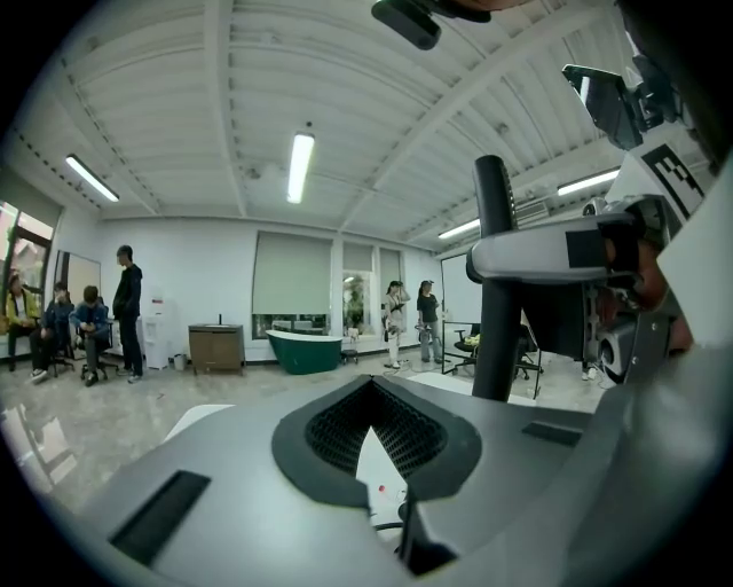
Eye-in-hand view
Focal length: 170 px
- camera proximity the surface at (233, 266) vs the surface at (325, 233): The surface at (233, 266)
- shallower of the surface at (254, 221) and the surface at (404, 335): The surface at (254, 221)
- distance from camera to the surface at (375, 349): 12.4 feet
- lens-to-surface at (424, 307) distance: 10.4 feet
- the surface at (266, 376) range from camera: 7.2 feet
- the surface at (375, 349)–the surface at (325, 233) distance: 9.1 feet
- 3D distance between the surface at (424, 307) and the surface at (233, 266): 11.9 feet
